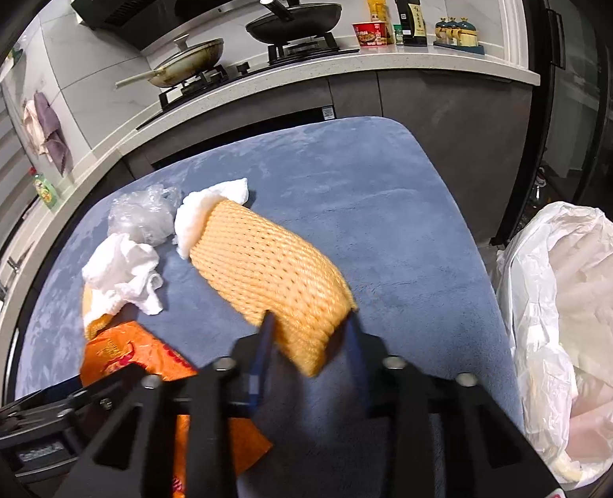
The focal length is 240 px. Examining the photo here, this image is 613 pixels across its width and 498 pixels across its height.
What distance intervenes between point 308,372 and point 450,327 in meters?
0.079

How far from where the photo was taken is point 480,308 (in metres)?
0.111

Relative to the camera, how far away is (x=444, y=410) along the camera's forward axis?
0.057 m

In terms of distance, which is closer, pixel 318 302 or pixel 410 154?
pixel 318 302

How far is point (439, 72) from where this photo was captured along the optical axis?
0.417m

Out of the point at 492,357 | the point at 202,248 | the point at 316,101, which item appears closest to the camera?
the point at 492,357

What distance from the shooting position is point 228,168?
28.8 centimetres

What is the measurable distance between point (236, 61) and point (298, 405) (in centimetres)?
124.8

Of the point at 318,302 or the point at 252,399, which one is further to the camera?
the point at 318,302

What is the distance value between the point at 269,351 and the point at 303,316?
2.3 cm

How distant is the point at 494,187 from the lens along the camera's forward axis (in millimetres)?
658

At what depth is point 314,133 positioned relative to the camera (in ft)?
0.971

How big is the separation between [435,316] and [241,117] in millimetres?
633

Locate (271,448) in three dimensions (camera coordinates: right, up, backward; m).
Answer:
(-0.018, -0.096, -0.089)

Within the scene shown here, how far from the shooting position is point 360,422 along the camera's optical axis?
0.091 metres

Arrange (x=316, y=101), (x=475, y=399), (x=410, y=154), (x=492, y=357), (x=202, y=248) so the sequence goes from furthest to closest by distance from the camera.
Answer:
(x=316, y=101)
(x=410, y=154)
(x=202, y=248)
(x=492, y=357)
(x=475, y=399)

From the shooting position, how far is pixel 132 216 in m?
0.165

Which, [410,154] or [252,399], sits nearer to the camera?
[252,399]

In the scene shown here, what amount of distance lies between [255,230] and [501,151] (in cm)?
82.2

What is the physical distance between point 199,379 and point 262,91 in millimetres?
618

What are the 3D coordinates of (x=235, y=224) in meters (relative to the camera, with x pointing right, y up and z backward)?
(-0.047, 0.016, -0.159)

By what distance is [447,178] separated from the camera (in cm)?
66.4

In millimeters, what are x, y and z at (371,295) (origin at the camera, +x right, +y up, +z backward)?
(37, -26, -134)
